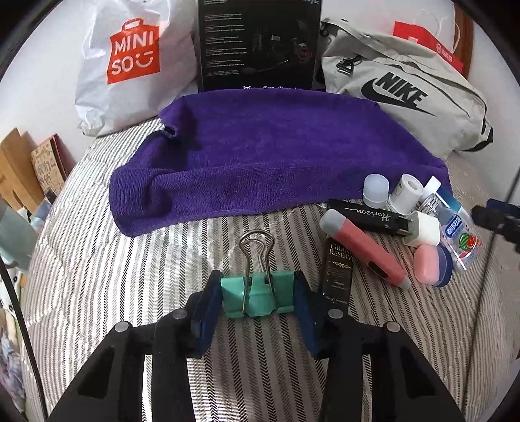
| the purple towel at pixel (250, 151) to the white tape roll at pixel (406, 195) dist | 16 cm |
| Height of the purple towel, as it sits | 4 cm |
